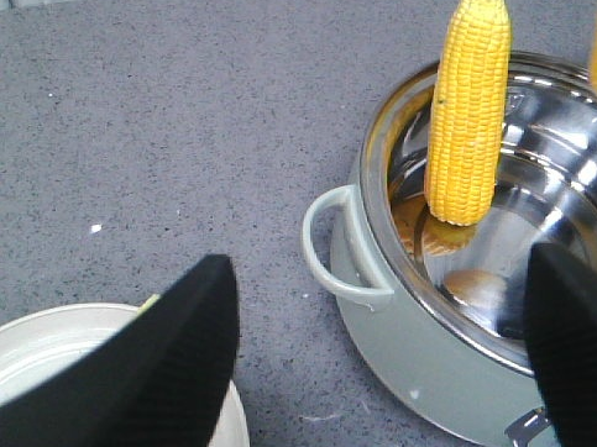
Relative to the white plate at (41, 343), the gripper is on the right.
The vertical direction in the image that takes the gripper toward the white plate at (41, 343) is down.
